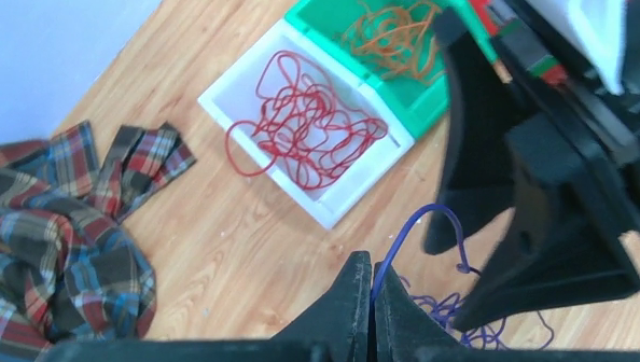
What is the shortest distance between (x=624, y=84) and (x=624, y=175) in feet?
0.090

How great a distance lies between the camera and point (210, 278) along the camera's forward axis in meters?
0.497

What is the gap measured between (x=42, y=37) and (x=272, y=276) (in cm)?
40.5

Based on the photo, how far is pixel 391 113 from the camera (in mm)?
431

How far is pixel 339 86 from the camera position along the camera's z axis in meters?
0.463

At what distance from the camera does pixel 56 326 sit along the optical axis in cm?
51.1

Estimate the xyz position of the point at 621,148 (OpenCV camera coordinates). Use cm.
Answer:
(7.5, -0.8, 10.8)

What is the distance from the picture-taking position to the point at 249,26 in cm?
61.4

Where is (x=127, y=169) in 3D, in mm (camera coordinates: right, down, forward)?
(-221, -12, 570)

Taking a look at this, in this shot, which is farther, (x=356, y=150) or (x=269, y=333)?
(x=356, y=150)

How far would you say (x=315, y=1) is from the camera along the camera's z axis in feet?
1.611

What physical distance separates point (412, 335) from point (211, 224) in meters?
0.460

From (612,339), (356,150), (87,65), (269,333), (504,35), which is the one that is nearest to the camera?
(504,35)

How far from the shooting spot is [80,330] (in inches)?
19.75

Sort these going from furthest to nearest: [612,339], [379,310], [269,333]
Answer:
1. [269,333]
2. [612,339]
3. [379,310]

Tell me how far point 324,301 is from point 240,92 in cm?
41.8

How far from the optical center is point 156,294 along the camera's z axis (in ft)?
1.680

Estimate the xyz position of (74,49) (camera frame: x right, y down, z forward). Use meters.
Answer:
(-0.306, -0.165, 0.633)

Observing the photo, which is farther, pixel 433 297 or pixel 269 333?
pixel 269 333

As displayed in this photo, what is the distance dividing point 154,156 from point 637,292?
20.18 inches

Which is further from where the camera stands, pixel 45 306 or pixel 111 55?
pixel 111 55

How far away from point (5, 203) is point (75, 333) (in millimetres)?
188

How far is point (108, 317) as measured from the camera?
0.488 metres
